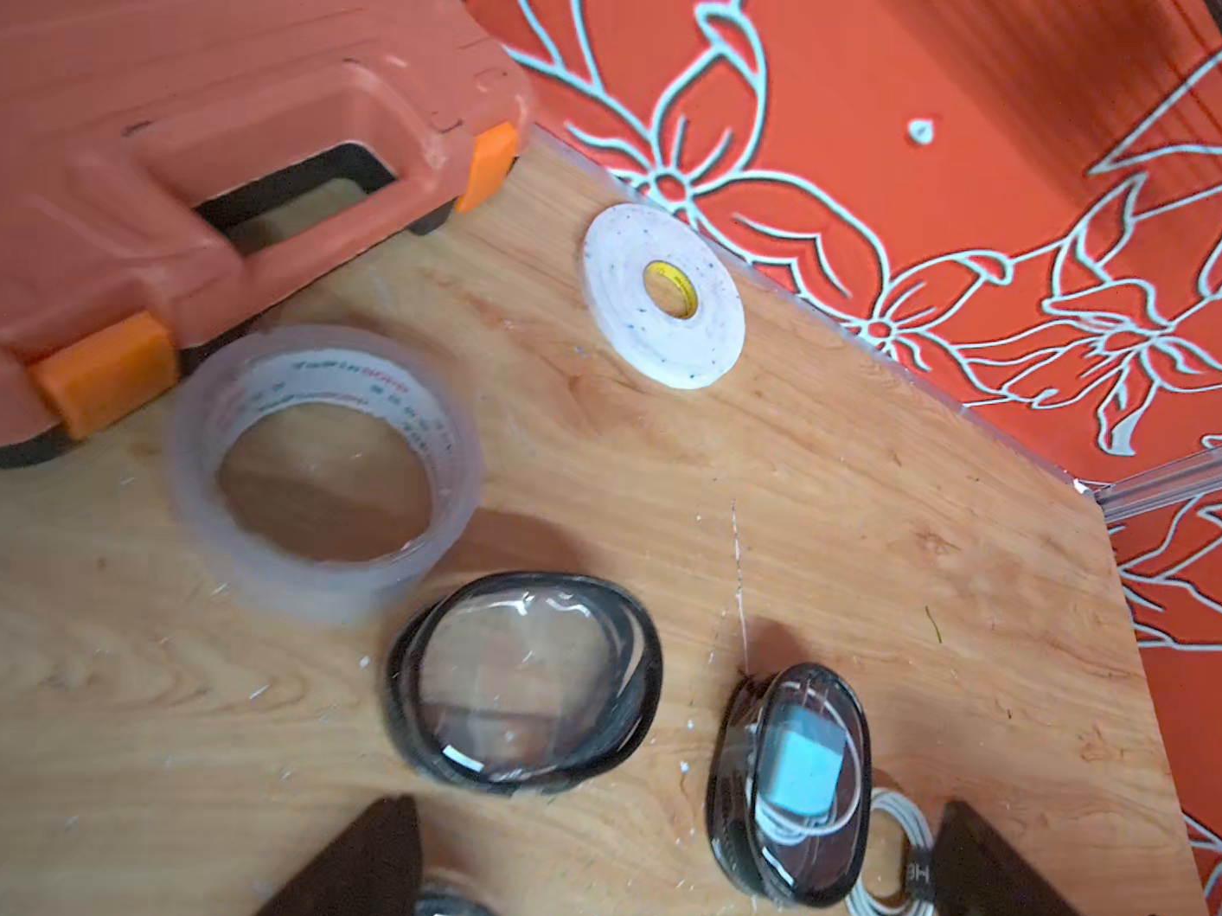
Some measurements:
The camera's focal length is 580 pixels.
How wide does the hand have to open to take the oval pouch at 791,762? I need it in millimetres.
85 millimetres
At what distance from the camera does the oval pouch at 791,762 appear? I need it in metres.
0.286 metres
